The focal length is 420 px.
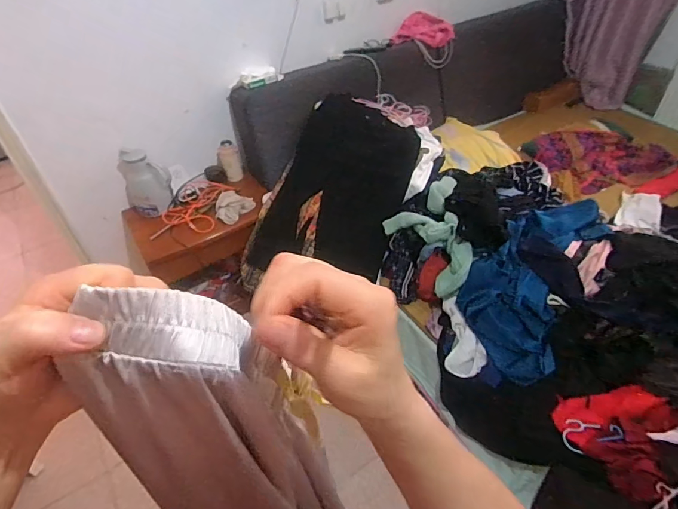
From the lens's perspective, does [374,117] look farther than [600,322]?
Yes

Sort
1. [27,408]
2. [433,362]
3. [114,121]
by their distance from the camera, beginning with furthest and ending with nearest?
[114,121] → [433,362] → [27,408]

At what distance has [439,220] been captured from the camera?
144.4 centimetres

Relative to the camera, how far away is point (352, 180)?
5.586ft

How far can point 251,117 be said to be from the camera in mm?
1727

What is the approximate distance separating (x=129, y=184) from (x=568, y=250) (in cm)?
157.5

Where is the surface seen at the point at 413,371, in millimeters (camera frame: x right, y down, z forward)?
(241, 379, 1376)

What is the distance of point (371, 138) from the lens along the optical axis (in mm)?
1672

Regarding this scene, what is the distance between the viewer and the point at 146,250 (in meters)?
1.66

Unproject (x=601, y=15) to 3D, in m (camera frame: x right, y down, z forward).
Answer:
(1.319, -1.204, 2.126)

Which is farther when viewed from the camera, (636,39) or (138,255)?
(636,39)

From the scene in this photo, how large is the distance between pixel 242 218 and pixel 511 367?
109.5cm

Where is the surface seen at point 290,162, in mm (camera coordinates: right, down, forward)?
(-203, -386, 1769)

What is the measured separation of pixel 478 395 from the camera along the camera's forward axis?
128.5 cm

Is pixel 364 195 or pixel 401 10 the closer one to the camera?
pixel 364 195

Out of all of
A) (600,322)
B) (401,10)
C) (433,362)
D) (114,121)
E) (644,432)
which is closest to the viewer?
(644,432)

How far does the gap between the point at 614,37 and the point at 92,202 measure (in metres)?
2.58

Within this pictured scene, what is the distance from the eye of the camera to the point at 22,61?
1345 mm

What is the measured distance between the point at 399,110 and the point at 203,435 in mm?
1705

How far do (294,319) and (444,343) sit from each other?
1179mm

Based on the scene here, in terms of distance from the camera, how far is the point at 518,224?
4.750ft

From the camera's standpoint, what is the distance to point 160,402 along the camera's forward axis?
0.24m

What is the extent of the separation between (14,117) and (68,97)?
17.8 centimetres
